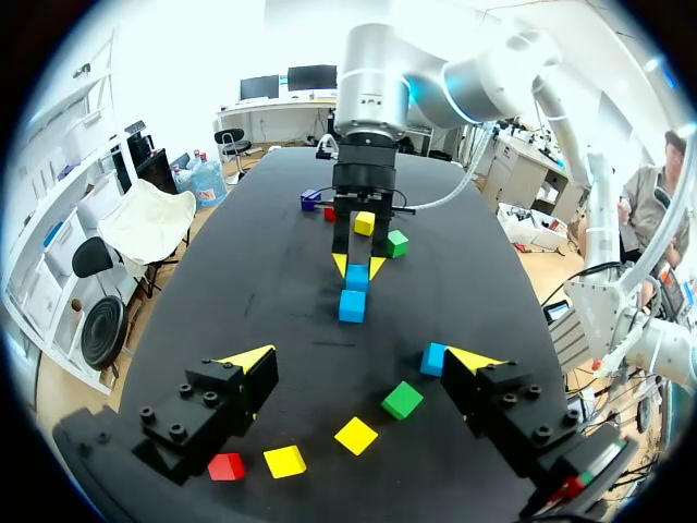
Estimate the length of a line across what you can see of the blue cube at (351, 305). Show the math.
Actual size: about 3.9 cm
Edges: (350, 322), (353, 291)
Size in pixels = sqrt((353 - 350)^2 + (322 - 291)^2) = 31 px
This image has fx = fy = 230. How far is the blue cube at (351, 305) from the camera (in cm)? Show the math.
Distance from the camera = focal length * actual size / size in pixels = 230 * 3.9 / 31 = 28.9 cm
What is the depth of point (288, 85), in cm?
210.0
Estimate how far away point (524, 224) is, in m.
1.555
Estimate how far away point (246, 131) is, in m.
2.676
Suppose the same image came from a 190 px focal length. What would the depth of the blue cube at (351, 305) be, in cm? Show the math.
Distance from the camera = focal length * actual size / size in pixels = 190 * 3.9 / 31 = 23.9 cm
